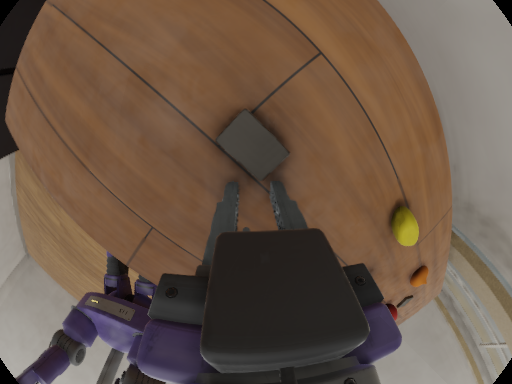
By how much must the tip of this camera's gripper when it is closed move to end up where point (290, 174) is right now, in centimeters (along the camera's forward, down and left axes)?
(0.8, -1.5, -3.5)

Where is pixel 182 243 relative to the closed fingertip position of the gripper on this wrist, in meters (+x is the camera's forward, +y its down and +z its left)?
(0.041, 0.066, 0.090)

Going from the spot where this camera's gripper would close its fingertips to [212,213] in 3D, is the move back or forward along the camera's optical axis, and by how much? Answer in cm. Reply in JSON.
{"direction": "forward", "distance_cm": 2.3}

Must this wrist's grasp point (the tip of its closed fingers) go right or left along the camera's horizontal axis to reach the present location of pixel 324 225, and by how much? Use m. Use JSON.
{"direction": "right", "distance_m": 0.084}

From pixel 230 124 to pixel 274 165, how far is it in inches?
1.82

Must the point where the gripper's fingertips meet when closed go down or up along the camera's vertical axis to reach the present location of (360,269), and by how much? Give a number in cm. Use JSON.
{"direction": "down", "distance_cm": 3.3}

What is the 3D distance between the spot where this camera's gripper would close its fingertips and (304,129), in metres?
0.072

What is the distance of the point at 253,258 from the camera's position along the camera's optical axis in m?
0.041

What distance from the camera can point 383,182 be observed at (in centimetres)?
18.7

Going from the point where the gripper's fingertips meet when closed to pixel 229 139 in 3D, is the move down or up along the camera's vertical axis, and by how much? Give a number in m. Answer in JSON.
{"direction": "up", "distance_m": 0.037}

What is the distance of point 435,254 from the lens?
289mm

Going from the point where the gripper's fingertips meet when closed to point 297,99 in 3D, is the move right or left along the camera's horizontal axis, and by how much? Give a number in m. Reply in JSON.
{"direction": "right", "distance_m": 0.038}

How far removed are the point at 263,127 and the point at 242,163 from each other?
0.032 m

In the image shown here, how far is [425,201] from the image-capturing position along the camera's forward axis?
207mm

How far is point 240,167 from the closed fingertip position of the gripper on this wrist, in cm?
2.5

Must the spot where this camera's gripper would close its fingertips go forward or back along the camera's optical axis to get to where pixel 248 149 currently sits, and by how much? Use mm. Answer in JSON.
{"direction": "back", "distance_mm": 33}

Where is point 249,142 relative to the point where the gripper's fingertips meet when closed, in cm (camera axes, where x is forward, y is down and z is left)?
(-3.5, -3.5, 0.3)

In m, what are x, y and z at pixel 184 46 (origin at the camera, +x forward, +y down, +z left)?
(0.117, -0.127, 0.062)

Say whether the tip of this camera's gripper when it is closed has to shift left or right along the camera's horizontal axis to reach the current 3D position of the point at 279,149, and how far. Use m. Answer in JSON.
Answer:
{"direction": "right", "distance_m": 0.019}

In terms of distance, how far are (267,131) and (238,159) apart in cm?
3.1
